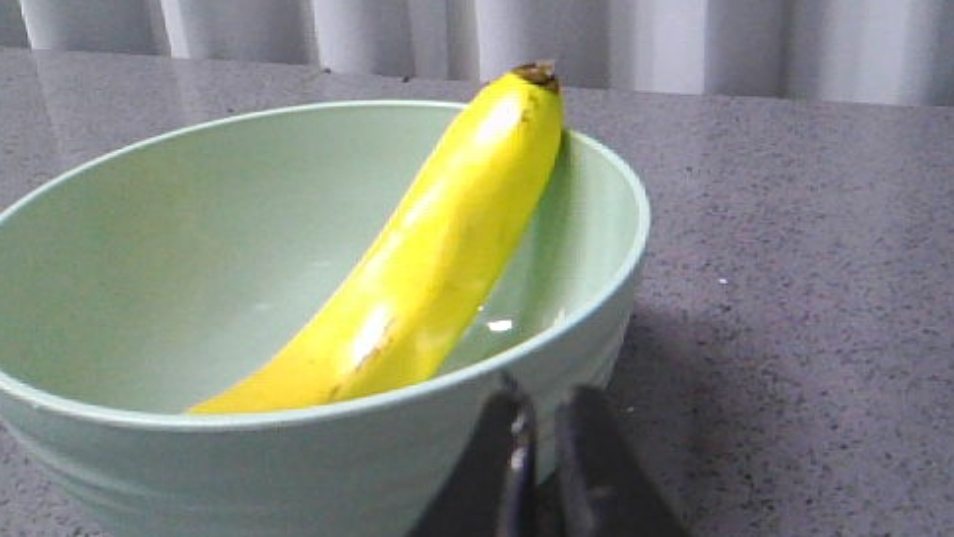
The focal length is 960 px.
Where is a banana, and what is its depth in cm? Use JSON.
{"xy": [417, 260], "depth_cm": 31.3}
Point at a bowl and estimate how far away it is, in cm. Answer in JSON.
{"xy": [132, 278], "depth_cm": 33.4}
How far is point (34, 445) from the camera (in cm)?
22.7
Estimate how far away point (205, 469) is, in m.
0.213
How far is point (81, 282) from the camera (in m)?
0.313
